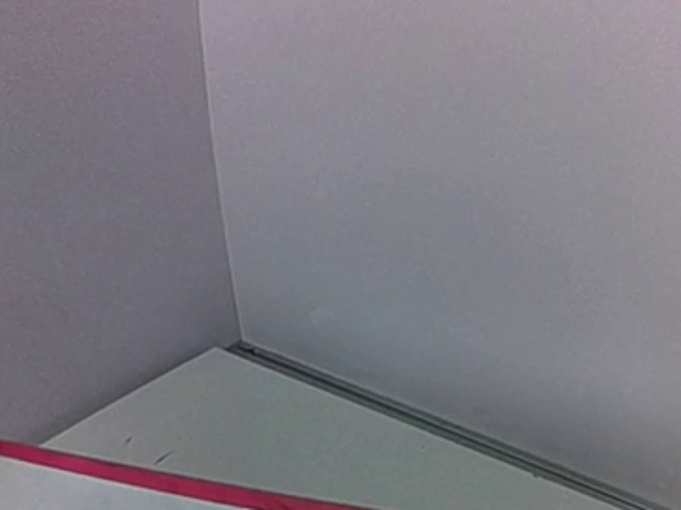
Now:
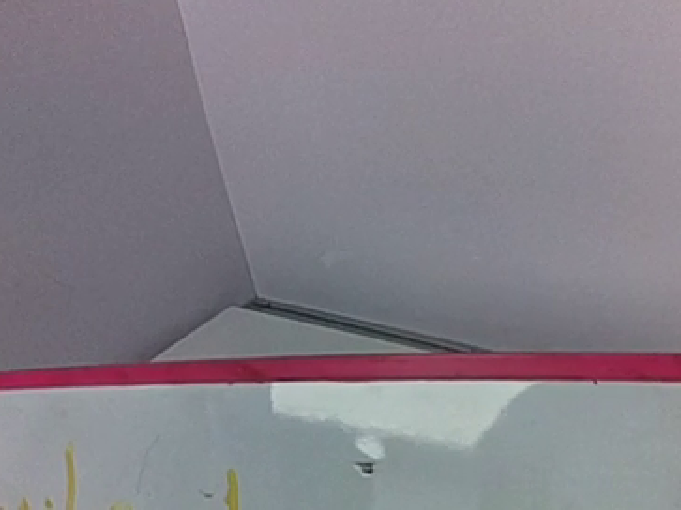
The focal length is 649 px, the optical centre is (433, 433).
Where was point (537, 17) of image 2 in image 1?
[551, 129]
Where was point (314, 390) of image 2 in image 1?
out of view
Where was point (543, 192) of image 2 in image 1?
[531, 293]
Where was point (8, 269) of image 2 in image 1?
[10, 283]
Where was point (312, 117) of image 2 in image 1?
[322, 182]
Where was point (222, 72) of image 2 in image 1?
[241, 120]
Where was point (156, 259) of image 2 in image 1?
[152, 293]
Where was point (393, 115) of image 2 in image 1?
[400, 195]
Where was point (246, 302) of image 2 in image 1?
[230, 345]
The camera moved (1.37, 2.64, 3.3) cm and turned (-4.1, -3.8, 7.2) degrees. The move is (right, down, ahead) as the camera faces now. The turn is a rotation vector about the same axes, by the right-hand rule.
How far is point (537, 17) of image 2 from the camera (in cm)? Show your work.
In image 1: (551, 129)
Lens distortion: too large to triangulate
Depth by eye ≈ 42.4 cm
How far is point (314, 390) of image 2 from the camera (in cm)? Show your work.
In image 1: out of view, so can't triangulate
Depth by eye ≈ 14.3 cm
